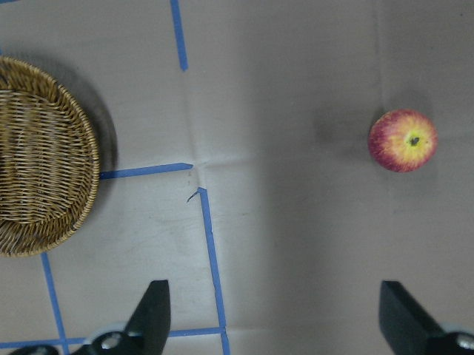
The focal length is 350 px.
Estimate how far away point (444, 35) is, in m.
0.403
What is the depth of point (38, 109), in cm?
43.9
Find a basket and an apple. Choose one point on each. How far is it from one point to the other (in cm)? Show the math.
Basket: at (48, 143), depth ≈ 44.5 cm
Apple: at (404, 134), depth ≈ 37.1 cm
Difference in the image plane ≈ 42.4 cm
Depth difference = 44.5 - 37.1 = 7.4 cm
Distance = √(difference in the image plane² + depth difference²) = √(42.4² + 7.4²) = 43.0 cm
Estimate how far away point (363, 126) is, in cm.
42.9
